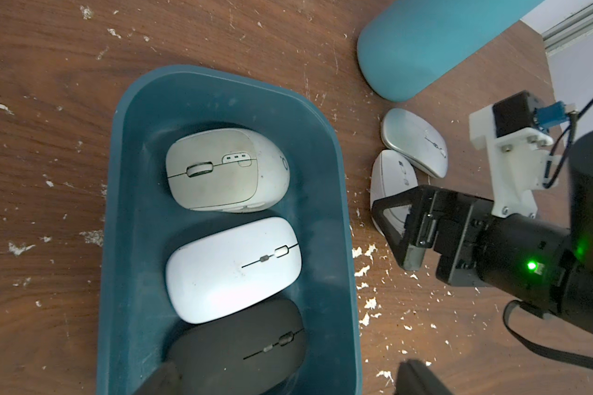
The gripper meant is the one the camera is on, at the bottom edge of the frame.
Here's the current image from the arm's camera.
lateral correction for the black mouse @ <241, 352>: left
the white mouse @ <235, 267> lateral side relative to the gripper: left
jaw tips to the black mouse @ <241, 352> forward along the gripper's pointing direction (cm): 9
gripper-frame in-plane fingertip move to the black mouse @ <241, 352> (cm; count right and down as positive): [-3, 10]
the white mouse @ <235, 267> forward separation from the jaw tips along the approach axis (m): 0.12
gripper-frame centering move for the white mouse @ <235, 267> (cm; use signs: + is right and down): [-3, 5]
